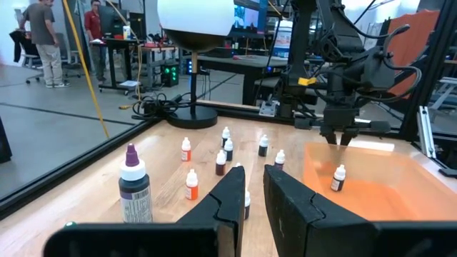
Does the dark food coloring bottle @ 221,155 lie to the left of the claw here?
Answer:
yes
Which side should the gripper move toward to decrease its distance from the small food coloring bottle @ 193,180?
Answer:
left
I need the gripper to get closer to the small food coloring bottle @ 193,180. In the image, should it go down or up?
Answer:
down
